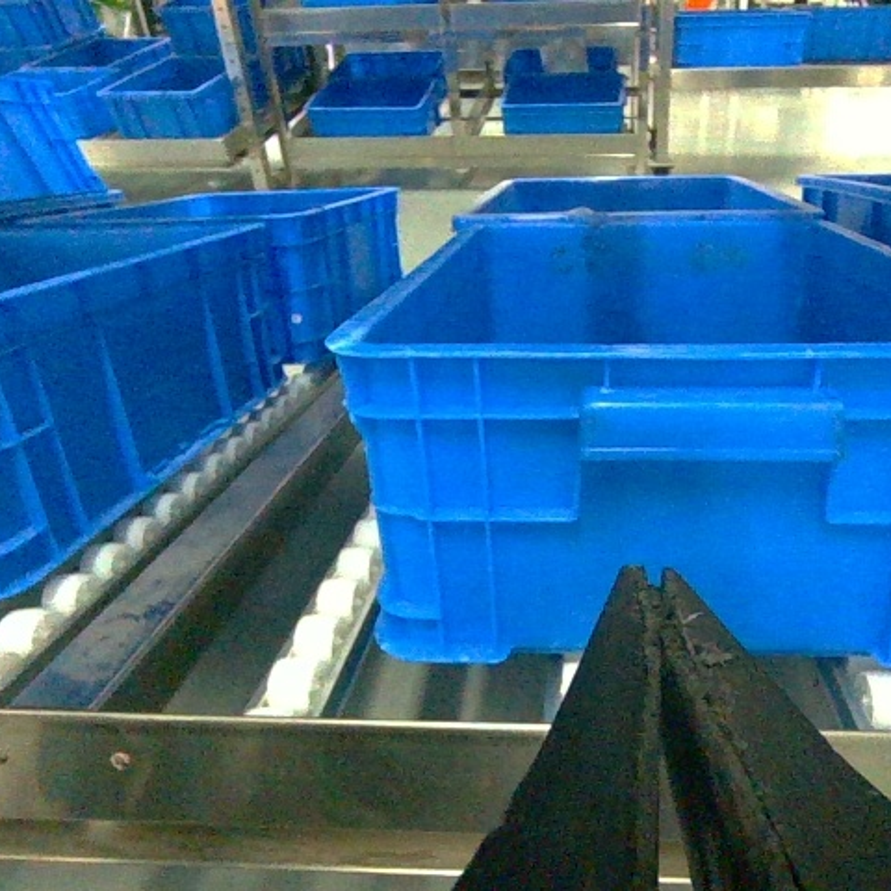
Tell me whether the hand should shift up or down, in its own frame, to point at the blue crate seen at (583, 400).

Move down.

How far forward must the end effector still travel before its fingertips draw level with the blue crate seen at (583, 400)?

The blue crate seen at (583, 400): 20 centimeters.

